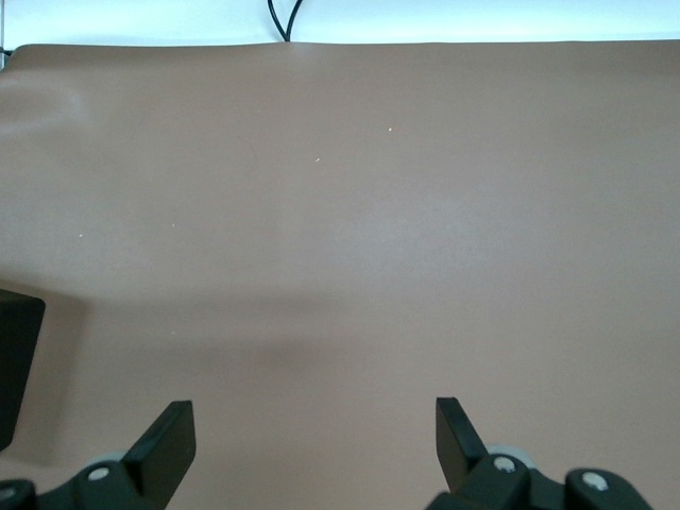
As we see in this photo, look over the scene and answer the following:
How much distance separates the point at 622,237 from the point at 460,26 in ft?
1.236

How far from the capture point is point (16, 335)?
55.5cm

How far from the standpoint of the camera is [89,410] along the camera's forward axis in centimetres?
59.6

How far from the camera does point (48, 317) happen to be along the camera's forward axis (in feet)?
1.967

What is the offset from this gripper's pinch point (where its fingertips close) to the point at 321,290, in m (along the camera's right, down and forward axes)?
(-0.020, -0.011, 0.424)

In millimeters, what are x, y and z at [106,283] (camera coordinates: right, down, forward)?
(-345, 39, 597)

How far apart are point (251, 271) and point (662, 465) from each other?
638mm

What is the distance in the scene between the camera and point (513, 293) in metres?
0.579

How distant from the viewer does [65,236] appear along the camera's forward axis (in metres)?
0.599

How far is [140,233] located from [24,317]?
0.192m

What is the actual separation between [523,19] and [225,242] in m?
0.527

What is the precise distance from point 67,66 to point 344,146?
42.8cm

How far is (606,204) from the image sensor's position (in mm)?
576

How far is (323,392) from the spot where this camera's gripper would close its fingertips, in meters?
0.443

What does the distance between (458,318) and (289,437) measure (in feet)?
0.967

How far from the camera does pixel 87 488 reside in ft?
0.321

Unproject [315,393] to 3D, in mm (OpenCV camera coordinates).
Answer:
(-39, 196, 586)

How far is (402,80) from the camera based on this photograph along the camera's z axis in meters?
0.587

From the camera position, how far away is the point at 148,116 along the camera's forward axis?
59.7cm

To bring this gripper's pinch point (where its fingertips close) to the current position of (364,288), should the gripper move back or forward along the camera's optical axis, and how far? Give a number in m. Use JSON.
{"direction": "forward", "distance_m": 0.422}

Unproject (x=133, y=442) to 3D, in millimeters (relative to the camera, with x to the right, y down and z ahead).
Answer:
(-305, 271, 593)

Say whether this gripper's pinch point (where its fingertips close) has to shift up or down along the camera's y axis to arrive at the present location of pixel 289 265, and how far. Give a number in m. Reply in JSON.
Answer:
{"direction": "up", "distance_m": 0.048}
